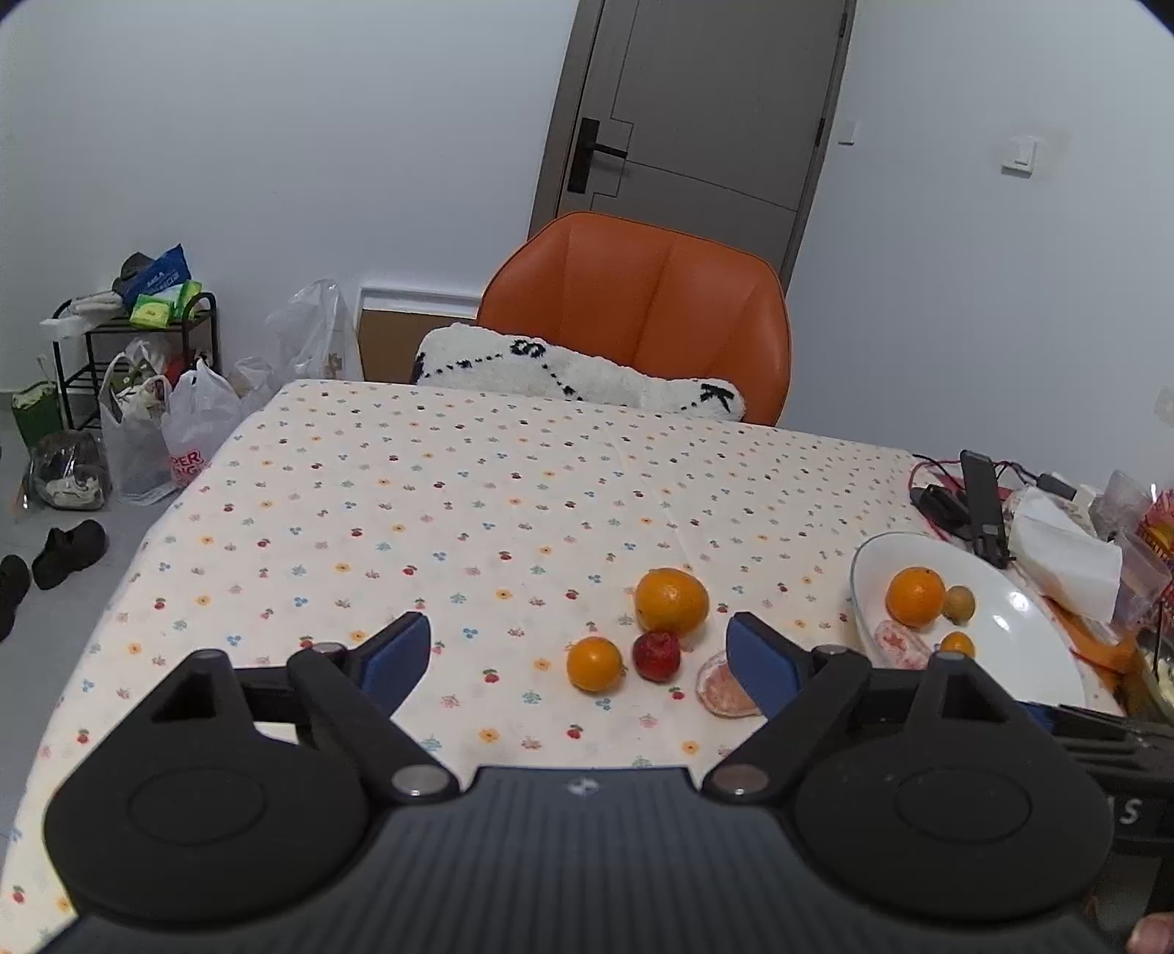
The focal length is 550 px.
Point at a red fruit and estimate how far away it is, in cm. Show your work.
Location: (654, 650)
Edge pixels: (632, 656), (680, 656)
Size in pixels = 680 - 632 = 48 px
Physical size ≈ 2.2 cm
Distance from the camera = focal length * physical size / size in pixels = 550 * 2.2 / 48 = 25.2 cm
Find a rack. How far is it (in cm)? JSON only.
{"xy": [189, 326], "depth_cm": 124.7}
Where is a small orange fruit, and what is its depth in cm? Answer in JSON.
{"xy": [915, 597], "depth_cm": 29.6}
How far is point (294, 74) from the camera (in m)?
1.07
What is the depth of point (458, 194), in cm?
139.8
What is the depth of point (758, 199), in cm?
151.3
